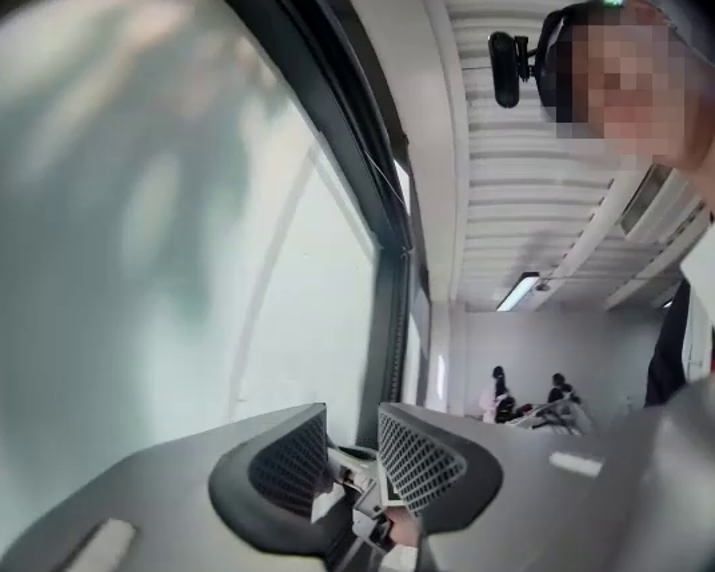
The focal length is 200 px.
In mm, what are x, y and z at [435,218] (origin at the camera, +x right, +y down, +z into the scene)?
(722, -636, 1786)

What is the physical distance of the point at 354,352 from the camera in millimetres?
459

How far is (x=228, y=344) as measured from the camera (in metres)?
0.17

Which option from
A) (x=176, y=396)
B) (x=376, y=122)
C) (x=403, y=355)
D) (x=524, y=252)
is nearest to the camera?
(x=176, y=396)

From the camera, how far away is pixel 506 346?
10.926ft

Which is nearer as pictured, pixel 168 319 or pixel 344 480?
pixel 168 319

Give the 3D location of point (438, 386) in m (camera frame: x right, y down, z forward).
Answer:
(1.339, 1.613, 2.948)

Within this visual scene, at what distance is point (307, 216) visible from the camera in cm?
31.5

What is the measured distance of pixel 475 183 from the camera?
5.117 feet

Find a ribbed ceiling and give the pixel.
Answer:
[506, 138]

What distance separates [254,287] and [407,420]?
203 millimetres

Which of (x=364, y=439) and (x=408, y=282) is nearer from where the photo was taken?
(x=364, y=439)

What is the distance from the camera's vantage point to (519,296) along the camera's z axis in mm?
2779

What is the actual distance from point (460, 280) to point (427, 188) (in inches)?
79.63

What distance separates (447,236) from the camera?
2.01 metres

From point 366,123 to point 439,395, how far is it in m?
3.54

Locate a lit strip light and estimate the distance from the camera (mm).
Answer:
(519, 290), 2607 mm

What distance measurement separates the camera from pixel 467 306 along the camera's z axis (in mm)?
3788

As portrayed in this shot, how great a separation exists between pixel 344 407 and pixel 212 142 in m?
0.50
